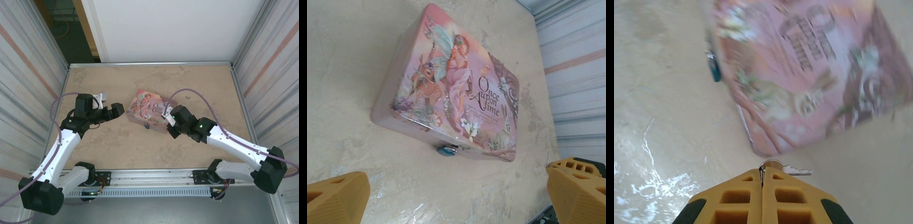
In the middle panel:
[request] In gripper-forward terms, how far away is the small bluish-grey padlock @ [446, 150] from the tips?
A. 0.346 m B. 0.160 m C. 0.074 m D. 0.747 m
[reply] B
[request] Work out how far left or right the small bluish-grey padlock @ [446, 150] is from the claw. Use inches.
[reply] left by 0.6 in
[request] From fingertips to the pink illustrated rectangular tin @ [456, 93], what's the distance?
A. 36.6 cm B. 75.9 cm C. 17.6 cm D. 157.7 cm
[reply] C
